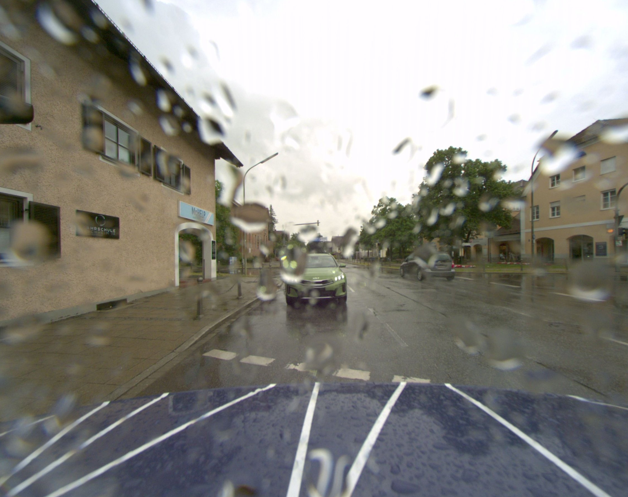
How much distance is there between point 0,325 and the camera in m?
4.59

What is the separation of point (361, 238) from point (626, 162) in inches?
1839

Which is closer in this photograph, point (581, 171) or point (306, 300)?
point (306, 300)

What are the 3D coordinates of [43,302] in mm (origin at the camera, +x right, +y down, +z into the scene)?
(-5614, 1130, 5353)

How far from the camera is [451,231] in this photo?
29269 mm

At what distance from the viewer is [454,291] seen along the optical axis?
10.8 metres

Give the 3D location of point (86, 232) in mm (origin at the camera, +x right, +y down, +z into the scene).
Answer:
(-5499, -379, 6284)

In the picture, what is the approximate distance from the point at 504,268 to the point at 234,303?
23962 mm

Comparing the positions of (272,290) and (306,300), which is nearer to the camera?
(306,300)

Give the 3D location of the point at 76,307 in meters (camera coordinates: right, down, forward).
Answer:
(-5.57, 1.38, 6.04)

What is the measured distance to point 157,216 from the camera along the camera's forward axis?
8.97 m

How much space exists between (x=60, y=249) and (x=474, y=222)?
2974 cm

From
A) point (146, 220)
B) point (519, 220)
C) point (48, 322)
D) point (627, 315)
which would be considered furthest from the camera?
point (519, 220)

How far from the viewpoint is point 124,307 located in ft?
24.4

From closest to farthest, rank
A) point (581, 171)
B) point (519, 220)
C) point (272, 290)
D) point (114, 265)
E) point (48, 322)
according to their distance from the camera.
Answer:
1. point (48, 322)
2. point (114, 265)
3. point (272, 290)
4. point (581, 171)
5. point (519, 220)

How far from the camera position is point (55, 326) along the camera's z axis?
5540mm

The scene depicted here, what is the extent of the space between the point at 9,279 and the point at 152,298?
3.91m

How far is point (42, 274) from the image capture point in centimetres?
537

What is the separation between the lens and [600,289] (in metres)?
21.8

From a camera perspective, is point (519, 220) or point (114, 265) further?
point (519, 220)

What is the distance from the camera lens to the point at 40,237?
5302 mm

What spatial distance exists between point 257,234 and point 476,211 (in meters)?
43.4

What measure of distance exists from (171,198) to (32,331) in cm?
585
